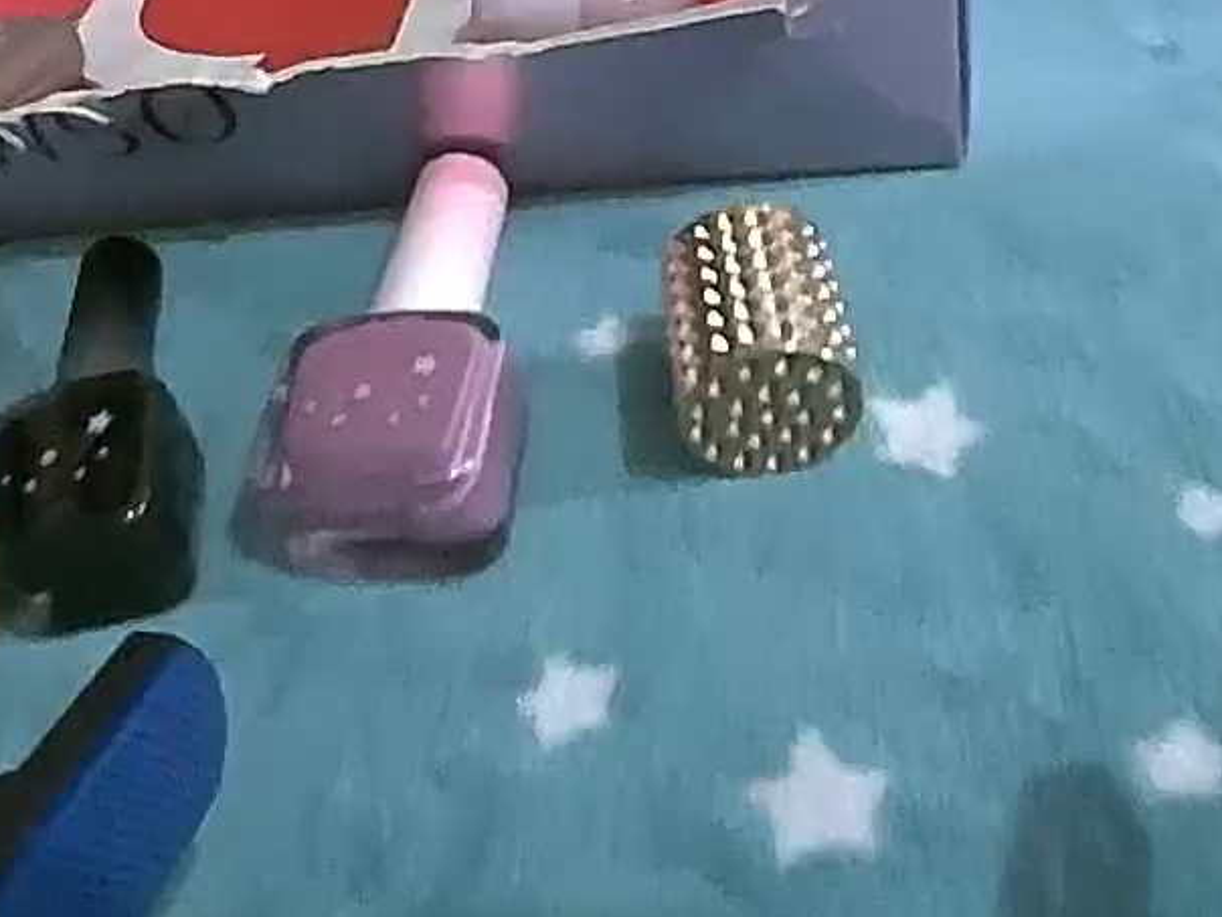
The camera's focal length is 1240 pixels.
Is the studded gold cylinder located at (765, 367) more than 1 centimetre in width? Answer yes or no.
Yes.
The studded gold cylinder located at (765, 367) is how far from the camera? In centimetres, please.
Its depth is about 16.1 centimetres.
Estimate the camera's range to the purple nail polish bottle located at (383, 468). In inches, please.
About 6.2 inches from the camera.
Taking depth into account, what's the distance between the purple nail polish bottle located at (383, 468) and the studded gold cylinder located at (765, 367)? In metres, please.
Roughly 0.052 metres in a straight line.
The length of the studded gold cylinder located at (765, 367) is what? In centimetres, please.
It comes to about 3.7 centimetres.
